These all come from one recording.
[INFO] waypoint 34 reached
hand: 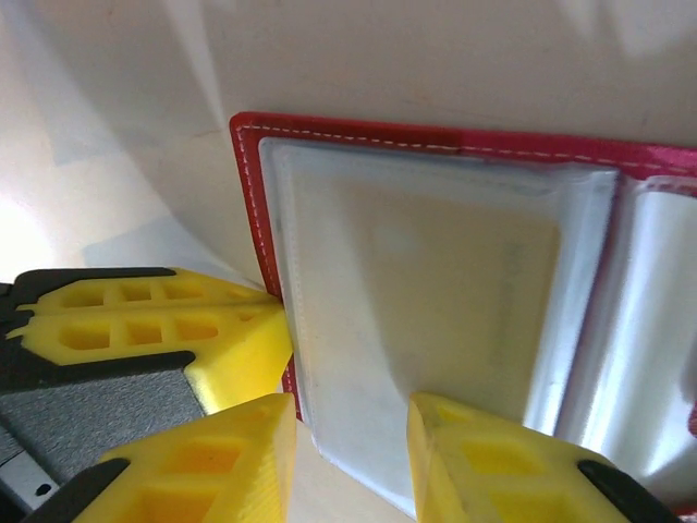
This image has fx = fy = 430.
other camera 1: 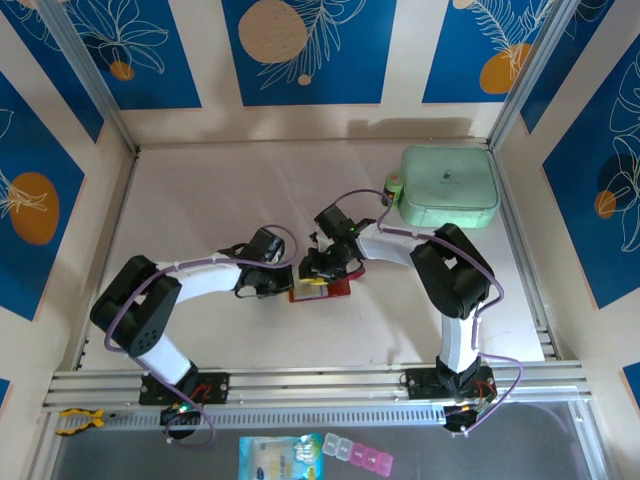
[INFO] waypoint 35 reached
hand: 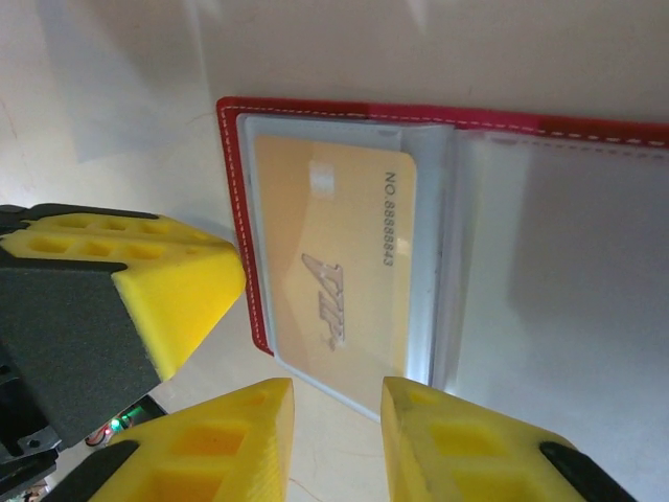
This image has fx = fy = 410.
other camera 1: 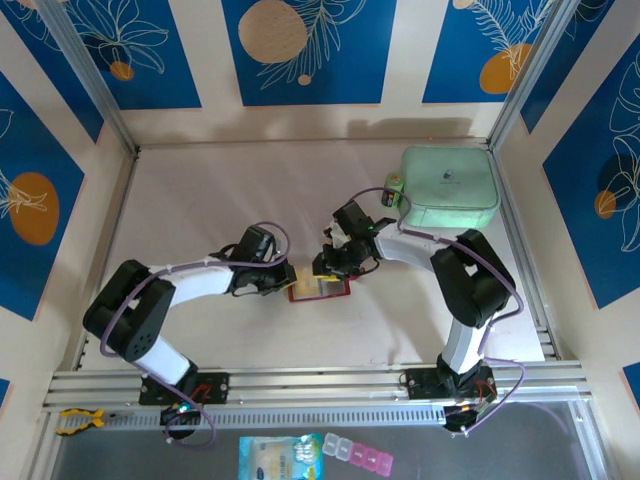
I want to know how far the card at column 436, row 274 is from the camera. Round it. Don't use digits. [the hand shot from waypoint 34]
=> Seven centimetres
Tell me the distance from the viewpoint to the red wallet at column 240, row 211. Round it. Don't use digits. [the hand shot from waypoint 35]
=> Fifteen centimetres
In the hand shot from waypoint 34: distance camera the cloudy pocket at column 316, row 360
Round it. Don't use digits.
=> Eleven centimetres
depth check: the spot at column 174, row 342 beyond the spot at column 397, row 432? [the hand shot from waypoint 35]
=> Yes
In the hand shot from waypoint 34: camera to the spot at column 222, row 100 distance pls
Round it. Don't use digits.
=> Eleven centimetres
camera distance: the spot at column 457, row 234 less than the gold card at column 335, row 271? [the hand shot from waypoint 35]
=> Yes
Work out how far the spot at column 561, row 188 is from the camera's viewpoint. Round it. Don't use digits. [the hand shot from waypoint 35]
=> Eight centimetres
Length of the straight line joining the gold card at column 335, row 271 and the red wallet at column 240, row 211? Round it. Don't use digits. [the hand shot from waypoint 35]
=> Five centimetres
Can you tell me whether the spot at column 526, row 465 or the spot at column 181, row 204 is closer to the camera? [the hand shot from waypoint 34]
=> The spot at column 526, row 465
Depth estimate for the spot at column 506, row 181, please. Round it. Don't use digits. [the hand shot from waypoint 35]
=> Eight centimetres
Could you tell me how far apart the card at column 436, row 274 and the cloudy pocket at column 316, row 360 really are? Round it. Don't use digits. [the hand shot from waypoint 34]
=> Five centimetres
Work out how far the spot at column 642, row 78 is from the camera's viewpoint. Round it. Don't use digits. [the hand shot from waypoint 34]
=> Six centimetres
